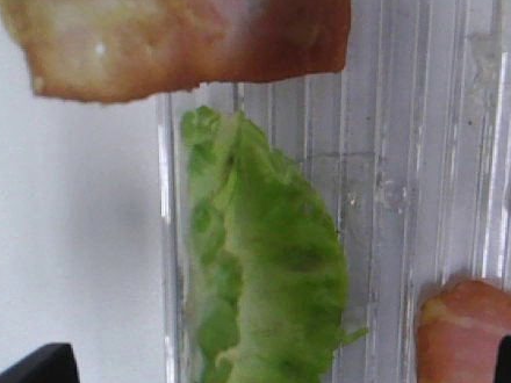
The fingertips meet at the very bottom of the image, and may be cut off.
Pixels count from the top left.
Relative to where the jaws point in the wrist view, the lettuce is 0.1 cm up.
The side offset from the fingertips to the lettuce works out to 0.4 cm left.
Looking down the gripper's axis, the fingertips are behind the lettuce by 5.6 cm.
